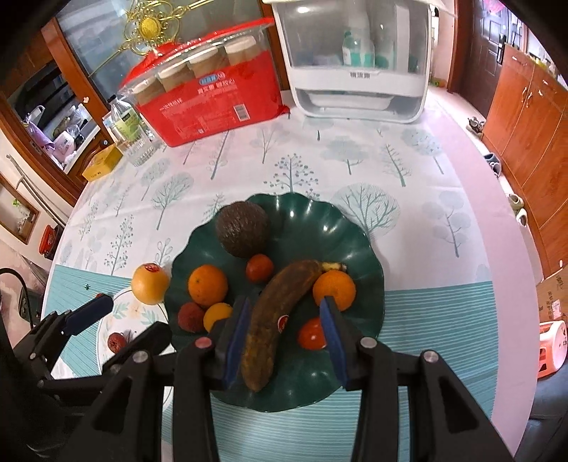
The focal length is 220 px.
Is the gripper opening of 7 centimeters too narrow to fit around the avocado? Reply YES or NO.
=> NO.
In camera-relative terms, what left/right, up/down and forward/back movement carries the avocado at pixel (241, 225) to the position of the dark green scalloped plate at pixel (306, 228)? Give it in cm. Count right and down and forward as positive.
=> [6.8, 0.1, 3.4]
